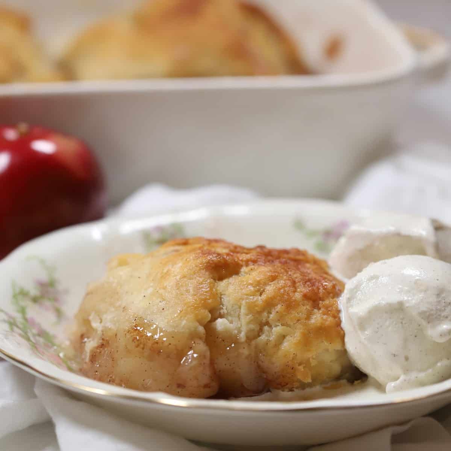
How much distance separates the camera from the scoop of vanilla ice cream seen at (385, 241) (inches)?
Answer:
It's roughly 16.1 inches from the lens.
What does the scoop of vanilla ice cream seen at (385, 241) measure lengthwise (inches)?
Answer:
My estimate is 2.0 inches.
